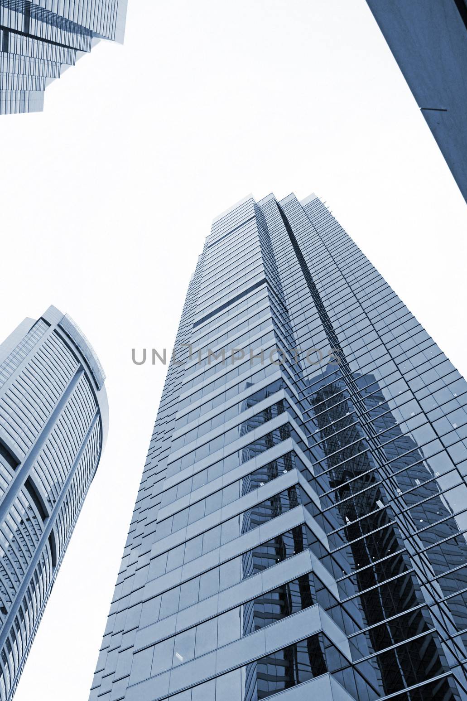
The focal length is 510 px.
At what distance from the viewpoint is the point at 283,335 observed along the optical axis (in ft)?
134

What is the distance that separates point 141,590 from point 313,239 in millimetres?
50648

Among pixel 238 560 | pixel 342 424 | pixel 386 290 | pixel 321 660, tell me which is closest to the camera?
pixel 321 660

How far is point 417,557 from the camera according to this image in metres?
23.0

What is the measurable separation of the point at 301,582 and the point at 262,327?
75.8 feet

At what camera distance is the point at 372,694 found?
1776 cm

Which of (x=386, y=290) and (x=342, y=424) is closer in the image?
(x=342, y=424)

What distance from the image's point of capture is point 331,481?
94.9ft

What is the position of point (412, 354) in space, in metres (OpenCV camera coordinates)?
(12.32, 0.28, 34.85)

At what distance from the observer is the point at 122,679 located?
2802 cm

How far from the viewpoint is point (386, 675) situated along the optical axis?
19023 mm

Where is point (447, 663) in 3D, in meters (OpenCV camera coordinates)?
(8.16, 11.89, 19.18)

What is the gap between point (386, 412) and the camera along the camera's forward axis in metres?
30.1

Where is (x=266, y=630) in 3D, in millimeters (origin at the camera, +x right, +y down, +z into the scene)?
(1258, 10754, 19418)

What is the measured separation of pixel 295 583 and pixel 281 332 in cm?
2313

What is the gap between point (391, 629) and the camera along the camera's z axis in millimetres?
21462

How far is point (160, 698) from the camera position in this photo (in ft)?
66.1

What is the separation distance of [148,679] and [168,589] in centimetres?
413

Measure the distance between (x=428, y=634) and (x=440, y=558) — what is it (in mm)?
7539

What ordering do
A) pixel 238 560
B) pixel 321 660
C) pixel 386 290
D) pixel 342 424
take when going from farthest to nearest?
pixel 386 290, pixel 342 424, pixel 238 560, pixel 321 660

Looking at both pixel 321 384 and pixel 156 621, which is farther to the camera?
pixel 321 384

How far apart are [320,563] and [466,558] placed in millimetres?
8639

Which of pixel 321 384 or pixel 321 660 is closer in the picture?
pixel 321 660
